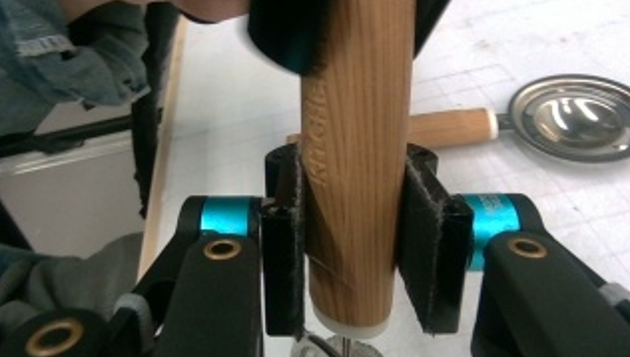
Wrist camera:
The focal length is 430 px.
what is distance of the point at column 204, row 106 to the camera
about 331 millimetres

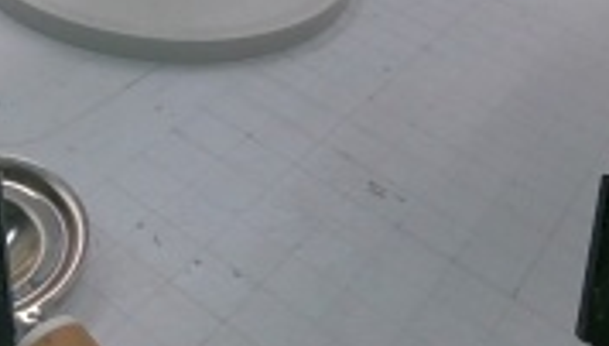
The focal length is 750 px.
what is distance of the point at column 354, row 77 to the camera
about 350 millimetres

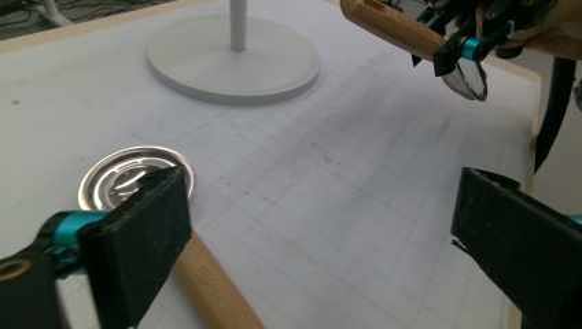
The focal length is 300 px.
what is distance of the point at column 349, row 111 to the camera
about 326 millimetres

